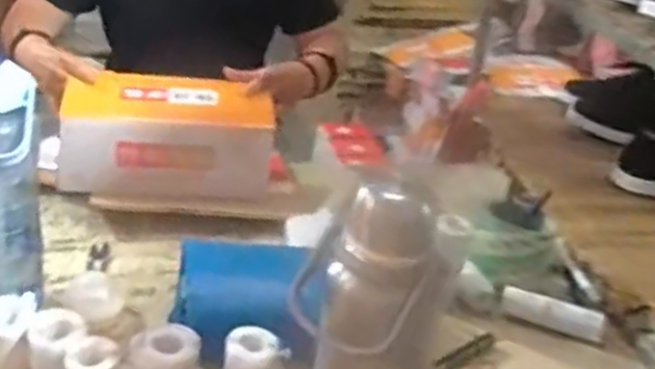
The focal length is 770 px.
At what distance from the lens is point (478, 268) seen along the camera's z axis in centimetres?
93.5

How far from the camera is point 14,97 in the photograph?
0.703 metres

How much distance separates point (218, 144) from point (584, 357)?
512mm

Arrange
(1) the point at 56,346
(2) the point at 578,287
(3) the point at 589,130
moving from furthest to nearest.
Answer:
(3) the point at 589,130 → (2) the point at 578,287 → (1) the point at 56,346

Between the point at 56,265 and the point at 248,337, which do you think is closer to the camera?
the point at 248,337

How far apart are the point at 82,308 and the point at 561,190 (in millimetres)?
768

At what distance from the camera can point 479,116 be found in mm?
1549

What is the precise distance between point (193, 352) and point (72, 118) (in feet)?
1.619

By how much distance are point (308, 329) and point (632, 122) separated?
38.77 inches

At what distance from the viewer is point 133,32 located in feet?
4.644

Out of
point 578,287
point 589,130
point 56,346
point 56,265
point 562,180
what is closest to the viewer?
point 56,346

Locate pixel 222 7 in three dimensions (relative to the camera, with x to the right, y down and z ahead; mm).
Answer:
(-202, -342, 1456)

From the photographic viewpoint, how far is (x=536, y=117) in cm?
150.2

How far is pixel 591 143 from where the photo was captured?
1.408m

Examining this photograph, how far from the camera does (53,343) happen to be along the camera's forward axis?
2.051 feet

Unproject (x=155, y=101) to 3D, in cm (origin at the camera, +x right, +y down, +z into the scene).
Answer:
(-24.6, -11.8, 107.8)

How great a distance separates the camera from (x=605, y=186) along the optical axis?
1284 mm

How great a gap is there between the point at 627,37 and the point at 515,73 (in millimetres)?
1870

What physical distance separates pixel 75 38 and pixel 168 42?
0.583 feet

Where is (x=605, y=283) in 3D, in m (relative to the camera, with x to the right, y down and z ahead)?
(0.323, 0.114, 1.012)

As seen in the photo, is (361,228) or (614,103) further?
(614,103)

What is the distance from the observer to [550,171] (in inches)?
51.88

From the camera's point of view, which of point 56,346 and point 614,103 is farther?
point 614,103
